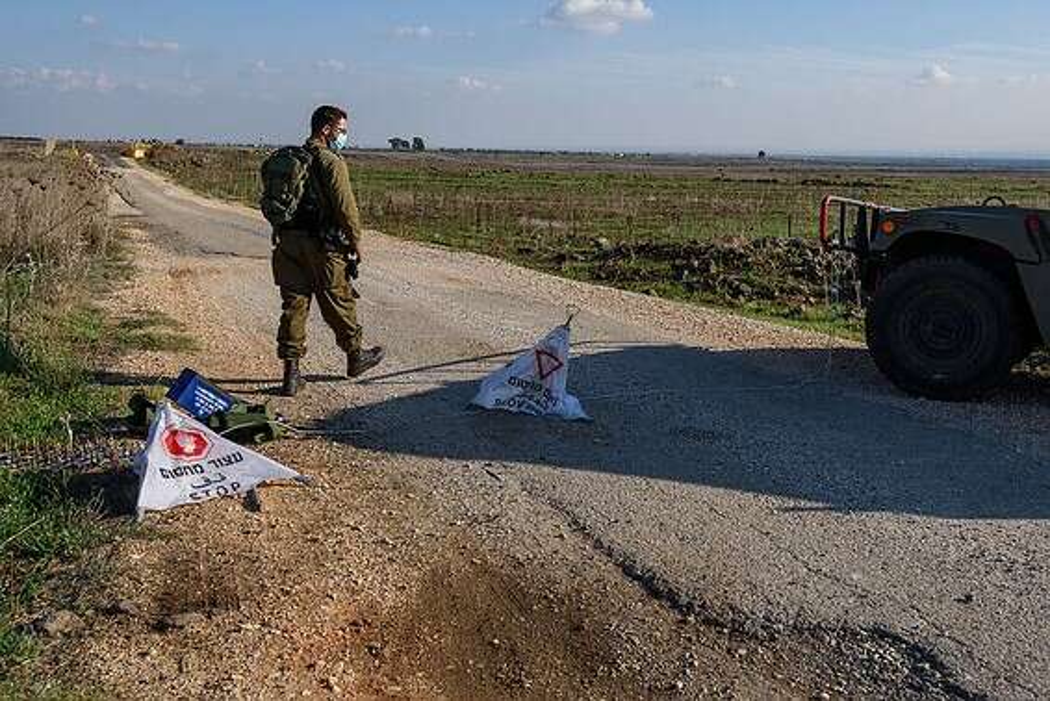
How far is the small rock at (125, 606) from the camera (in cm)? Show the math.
Opposite edges: (109, 606), (141, 612)
True size ≈ 12.6 cm
Apparent size = sqrt((141 - 109)^2 + (612 - 606)^2) = 33 px
Focal length ≈ 1120 px
Depth = focal length * true size / apparent size = 1120 * 12.6 / 33 = 427.6 cm
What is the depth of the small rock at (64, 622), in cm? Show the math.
Opposite edges: (40, 628), (79, 616)
True size ≈ 15.6 cm
Apparent size = sqrt((79 - 40)^2 + (628 - 616)^2) = 41 px
Depth = focal length * true size / apparent size = 1120 * 15.6 / 41 = 426.1 cm
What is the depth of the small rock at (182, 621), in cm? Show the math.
Opposite edges: (157, 624), (207, 618)
True size ≈ 19.4 cm
Apparent size = sqrt((207 - 157)^2 + (624 - 618)^2) = 50 px
Depth = focal length * true size / apparent size = 1120 * 19.4 / 50 = 434.6 cm
